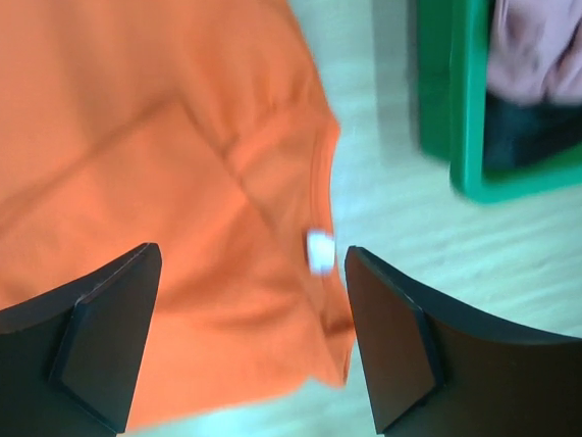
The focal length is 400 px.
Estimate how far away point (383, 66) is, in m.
0.239
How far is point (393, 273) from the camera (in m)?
0.113
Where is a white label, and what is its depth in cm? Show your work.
Position in the image: (317, 250)
Endpoints: (306, 252), (335, 252)
Span in the image = 335 - 306 = 29 px
Real span ~ 2.0 cm
Depth = focal length * real span / span in the image = 400 * 2.0 / 29 = 27.6 cm
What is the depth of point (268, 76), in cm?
22.7
